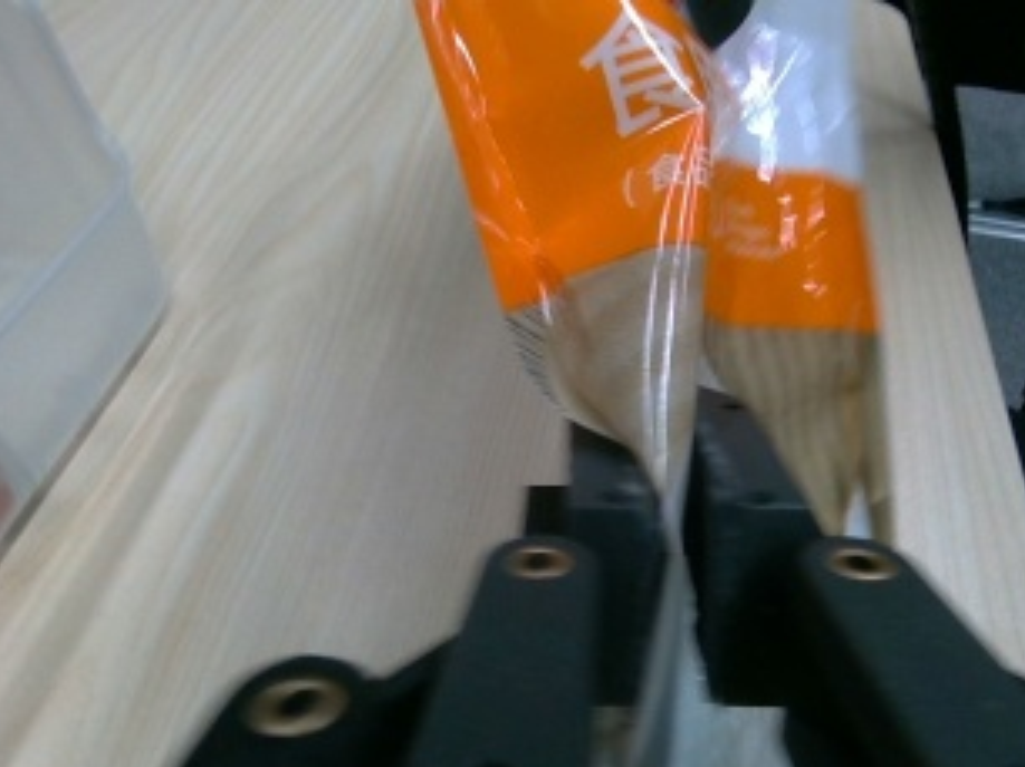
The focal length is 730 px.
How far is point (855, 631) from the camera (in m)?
0.06
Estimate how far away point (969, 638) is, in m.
0.06
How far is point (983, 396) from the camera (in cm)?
23.1
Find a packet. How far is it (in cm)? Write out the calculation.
Position in the image: (567, 75)
Endpoints: (491, 261), (704, 201)
Size in pixels = √((704 − 491)² + (261 − 201)²) = 221 px
True size ≈ 3.3 cm
Depth = focal length × true size / size in pixels = 730 × 3.3 / 221 = 10.9 cm
